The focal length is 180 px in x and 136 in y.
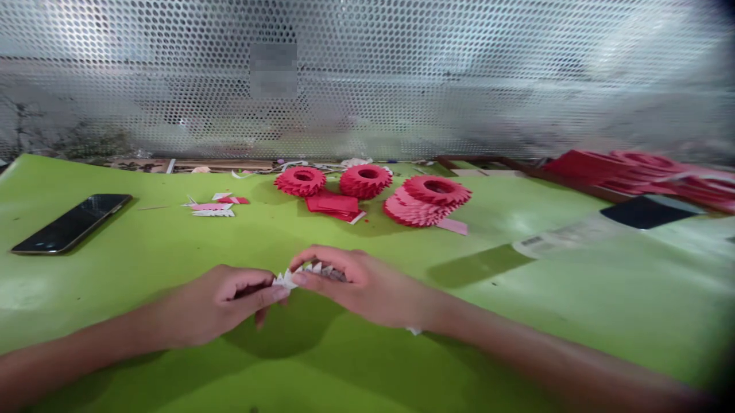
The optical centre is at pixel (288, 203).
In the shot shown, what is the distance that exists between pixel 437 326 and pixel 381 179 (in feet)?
0.967

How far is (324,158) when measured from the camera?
1.900 ft

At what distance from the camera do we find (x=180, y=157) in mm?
523

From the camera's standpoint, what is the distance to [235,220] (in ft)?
1.086

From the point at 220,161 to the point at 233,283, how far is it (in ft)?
1.552

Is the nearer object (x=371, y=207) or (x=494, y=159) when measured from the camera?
(x=371, y=207)

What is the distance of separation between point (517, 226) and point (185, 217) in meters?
0.613

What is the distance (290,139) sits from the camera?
0.764 meters

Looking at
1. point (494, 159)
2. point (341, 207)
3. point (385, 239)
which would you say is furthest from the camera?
point (494, 159)

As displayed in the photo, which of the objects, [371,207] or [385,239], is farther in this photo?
[371,207]

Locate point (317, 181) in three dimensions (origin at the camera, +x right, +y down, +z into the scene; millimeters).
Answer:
(58, -59, 368)

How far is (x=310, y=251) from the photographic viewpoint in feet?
0.646

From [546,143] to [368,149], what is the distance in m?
0.723

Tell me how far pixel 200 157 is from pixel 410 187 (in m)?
0.538

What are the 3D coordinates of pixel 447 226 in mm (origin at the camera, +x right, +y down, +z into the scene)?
(292, 56, 336)

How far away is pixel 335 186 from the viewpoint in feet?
1.415

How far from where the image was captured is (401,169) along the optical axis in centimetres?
54.1

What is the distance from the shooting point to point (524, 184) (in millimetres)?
445

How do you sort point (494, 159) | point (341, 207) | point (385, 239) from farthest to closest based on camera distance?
point (494, 159) → point (341, 207) → point (385, 239)

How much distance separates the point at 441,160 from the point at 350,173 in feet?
1.235

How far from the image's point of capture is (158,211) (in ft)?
1.135

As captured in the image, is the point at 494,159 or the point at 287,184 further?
the point at 494,159

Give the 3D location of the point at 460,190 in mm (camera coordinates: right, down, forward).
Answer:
(277, -28, 294)
